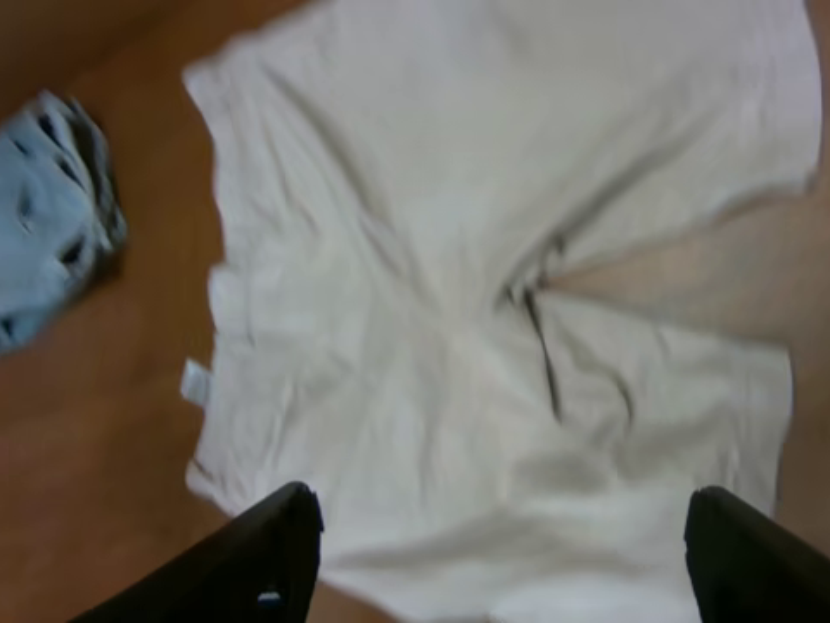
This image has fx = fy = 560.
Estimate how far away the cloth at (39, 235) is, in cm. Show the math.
True size ≈ 27.2 cm
Edges: (39, 99), (39, 331)
Size in pixels = 331 − 99 = 232 px
Distance from the camera = focal length × true size / size in pixels = 560 × 27.2 / 232 = 65.7 cm
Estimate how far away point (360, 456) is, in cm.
50.2
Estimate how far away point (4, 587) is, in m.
0.710
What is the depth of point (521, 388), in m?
0.443
